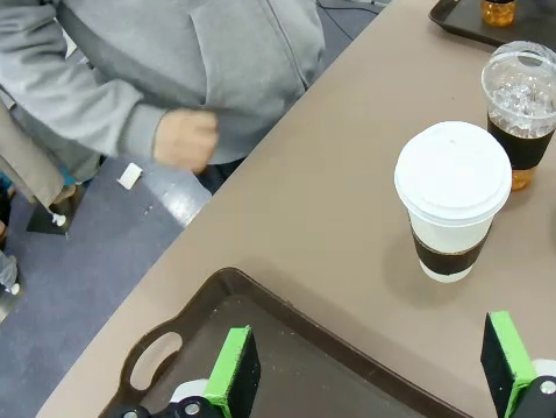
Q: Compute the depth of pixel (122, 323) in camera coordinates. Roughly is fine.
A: 51 cm
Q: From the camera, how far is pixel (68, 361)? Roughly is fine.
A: 153 cm
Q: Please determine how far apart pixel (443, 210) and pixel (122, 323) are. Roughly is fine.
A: 42 cm
